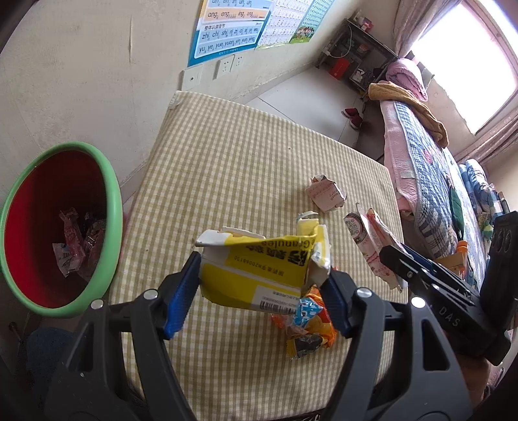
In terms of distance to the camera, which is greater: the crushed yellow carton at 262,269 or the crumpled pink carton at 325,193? crumpled pink carton
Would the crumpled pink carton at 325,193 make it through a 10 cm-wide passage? yes
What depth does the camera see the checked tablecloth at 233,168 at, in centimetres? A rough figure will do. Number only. 30
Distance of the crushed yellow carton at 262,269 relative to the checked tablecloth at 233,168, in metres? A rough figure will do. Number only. 0.22
